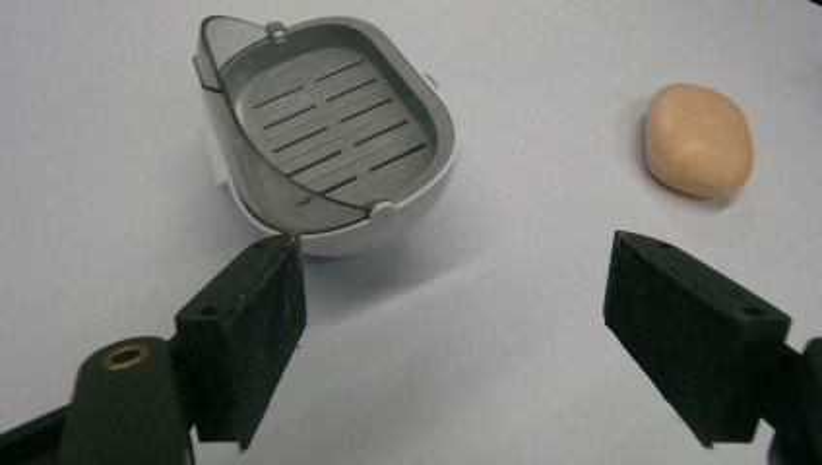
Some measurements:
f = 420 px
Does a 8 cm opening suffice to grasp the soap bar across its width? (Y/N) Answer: Y
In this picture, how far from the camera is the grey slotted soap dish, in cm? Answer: about 18.3 cm
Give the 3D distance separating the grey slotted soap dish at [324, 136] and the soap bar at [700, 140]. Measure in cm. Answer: about 20.0 cm
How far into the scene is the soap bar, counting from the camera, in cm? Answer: about 22.7 cm
